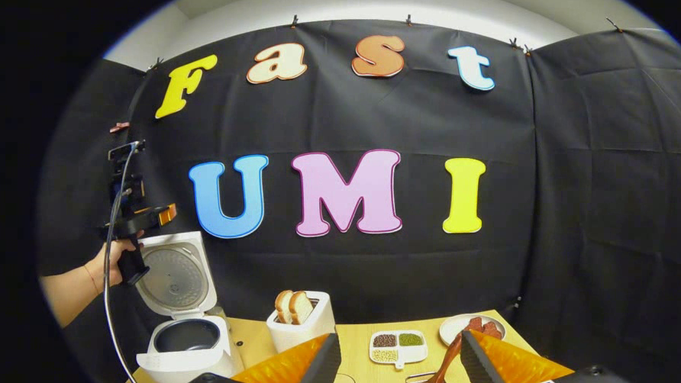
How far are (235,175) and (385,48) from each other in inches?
31.14

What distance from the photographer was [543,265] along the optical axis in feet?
2.175

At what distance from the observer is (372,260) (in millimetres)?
775

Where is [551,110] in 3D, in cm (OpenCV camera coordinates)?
(84.2, -45.1, 70.1)

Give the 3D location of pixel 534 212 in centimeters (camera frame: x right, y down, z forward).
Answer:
(75.4, 6.8, 74.2)

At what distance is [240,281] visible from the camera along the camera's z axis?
819 mm

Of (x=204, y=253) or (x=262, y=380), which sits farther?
(x=204, y=253)

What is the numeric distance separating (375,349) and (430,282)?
1.163ft

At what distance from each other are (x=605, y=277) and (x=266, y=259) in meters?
1.188

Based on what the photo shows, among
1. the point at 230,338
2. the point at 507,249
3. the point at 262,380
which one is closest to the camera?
the point at 262,380

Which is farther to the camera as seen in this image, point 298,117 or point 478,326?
point 298,117

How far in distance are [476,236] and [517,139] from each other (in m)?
0.479

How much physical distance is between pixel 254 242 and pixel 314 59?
80.6cm

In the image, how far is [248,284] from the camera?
0.816m

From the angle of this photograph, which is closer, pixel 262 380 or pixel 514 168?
pixel 262 380

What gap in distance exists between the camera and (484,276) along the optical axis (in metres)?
0.736

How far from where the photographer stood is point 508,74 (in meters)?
0.790

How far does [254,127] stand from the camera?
839mm

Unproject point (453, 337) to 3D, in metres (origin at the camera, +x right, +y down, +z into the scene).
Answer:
(0.281, 0.438, 0.489)

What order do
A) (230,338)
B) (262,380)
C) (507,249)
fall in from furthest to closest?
(507,249) > (230,338) > (262,380)

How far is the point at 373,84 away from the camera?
0.816m

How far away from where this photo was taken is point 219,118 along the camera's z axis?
842mm

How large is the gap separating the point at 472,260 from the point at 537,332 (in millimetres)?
489
